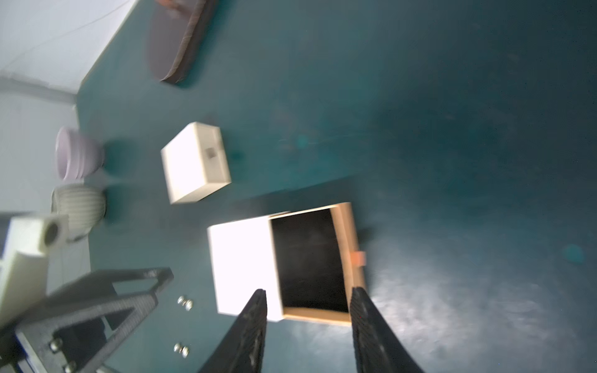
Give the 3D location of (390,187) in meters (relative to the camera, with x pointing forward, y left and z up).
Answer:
(0.188, -0.079, -0.004)

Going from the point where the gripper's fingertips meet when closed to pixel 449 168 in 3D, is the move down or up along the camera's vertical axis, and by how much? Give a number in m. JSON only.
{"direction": "up", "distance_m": 0.062}

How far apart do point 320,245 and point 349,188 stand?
59 mm

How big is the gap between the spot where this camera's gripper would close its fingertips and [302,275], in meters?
0.119

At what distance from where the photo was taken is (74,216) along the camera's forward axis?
0.482m

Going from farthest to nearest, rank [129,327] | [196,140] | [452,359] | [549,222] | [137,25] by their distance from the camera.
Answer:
1. [137,25]
2. [196,140]
3. [129,327]
4. [452,359]
5. [549,222]

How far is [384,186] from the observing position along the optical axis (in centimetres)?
19.0

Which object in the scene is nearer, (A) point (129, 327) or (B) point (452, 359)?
(B) point (452, 359)

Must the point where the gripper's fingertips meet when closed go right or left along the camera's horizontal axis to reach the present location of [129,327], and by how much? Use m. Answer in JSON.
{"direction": "left", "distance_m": 0.159}

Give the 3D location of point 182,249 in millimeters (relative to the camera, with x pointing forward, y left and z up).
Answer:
(355, 202, -105)

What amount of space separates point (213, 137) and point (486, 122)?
0.295 metres

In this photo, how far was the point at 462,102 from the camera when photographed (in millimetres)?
163

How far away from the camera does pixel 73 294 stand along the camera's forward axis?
0.178 metres

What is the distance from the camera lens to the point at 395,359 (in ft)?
0.201

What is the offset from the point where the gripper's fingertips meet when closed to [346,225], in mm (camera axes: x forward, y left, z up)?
(91, -39, 16)

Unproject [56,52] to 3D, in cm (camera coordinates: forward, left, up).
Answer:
(56.2, 66.1, 32.8)

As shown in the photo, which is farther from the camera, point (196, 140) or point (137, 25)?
point (137, 25)

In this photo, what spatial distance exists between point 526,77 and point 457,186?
0.081m

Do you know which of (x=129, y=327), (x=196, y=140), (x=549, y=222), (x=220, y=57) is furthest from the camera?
(x=220, y=57)

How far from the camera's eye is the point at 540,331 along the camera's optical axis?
5.45 inches

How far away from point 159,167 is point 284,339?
35.7cm

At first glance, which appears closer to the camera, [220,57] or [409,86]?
[409,86]

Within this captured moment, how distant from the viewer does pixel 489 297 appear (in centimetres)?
15.2

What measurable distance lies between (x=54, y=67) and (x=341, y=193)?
900 mm

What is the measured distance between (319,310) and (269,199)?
12.6 centimetres

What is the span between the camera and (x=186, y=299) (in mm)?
347

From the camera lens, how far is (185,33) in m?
0.329
